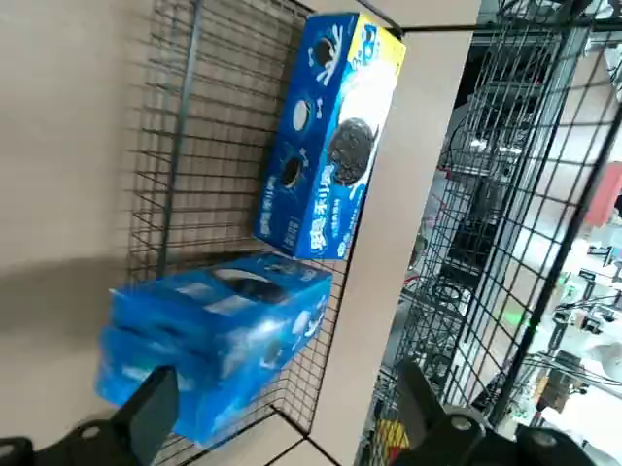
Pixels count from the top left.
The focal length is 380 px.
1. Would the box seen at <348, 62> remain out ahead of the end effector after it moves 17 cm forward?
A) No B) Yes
A
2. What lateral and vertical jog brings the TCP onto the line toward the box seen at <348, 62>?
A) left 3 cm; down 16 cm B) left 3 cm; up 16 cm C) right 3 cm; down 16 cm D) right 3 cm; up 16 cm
D
